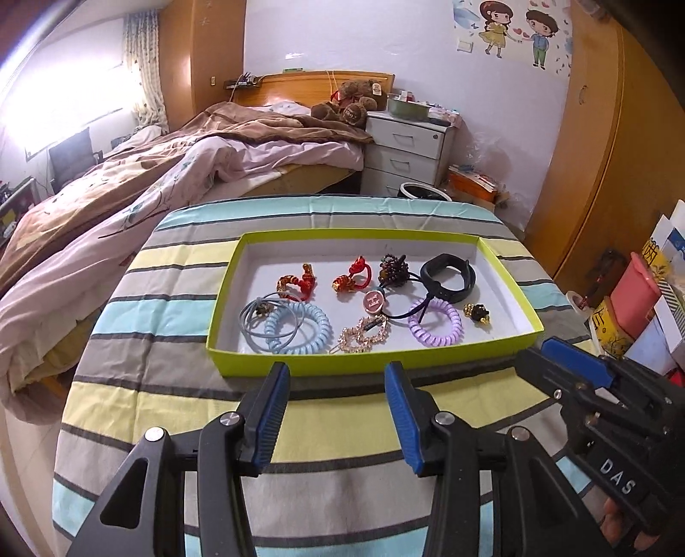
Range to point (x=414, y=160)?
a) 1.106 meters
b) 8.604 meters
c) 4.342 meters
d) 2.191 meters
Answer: a
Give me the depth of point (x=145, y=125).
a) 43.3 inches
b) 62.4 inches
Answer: b
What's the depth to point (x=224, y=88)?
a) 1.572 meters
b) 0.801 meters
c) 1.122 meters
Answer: a
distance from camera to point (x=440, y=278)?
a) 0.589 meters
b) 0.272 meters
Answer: b
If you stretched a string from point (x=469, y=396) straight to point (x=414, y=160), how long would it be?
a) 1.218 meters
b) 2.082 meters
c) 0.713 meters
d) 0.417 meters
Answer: a
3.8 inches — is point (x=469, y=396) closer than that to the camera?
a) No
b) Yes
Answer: a
